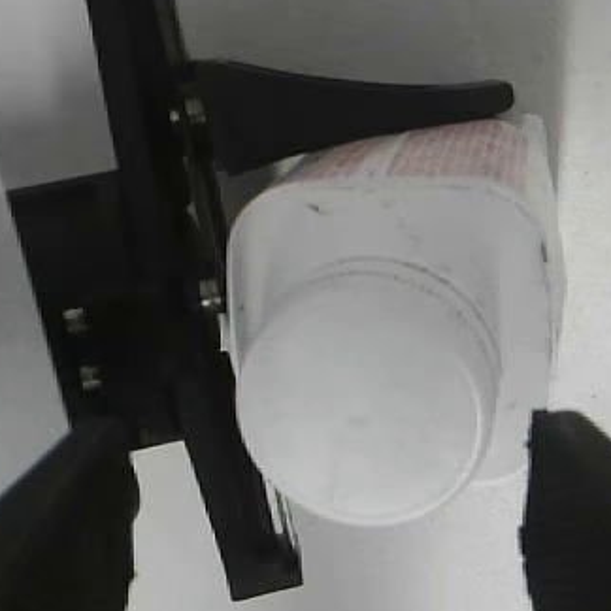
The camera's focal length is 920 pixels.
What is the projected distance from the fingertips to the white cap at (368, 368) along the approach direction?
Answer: 0.011 meters
